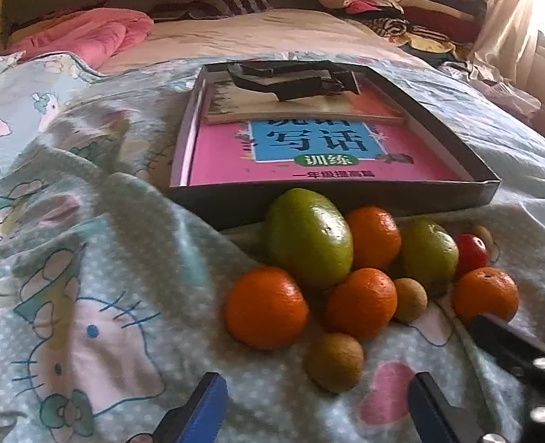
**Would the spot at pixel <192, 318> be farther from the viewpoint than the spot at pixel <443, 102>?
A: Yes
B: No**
B

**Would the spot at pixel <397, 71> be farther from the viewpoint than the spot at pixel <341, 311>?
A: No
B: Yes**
B

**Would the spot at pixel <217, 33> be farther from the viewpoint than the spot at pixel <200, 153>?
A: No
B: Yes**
B

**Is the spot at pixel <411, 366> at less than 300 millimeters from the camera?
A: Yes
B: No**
A

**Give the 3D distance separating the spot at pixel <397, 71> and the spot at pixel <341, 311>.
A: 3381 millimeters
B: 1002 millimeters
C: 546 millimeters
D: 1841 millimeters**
C

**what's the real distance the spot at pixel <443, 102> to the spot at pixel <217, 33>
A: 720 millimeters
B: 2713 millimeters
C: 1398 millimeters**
A

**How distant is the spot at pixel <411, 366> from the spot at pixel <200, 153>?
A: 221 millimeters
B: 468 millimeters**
A

